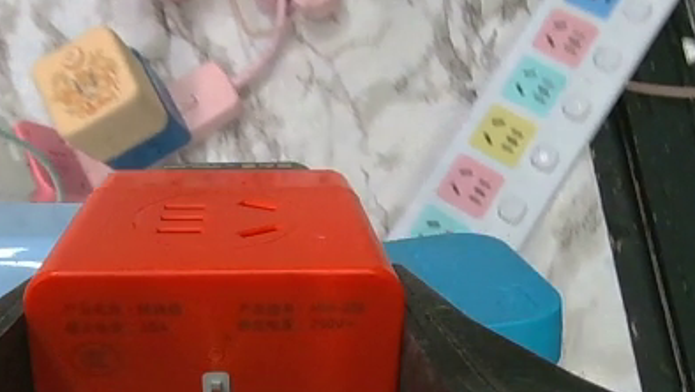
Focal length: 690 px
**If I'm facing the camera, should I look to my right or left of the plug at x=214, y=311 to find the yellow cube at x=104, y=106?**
right

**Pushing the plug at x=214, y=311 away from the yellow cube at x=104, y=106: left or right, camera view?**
right

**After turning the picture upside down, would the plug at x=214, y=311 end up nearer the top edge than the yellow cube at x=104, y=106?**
yes

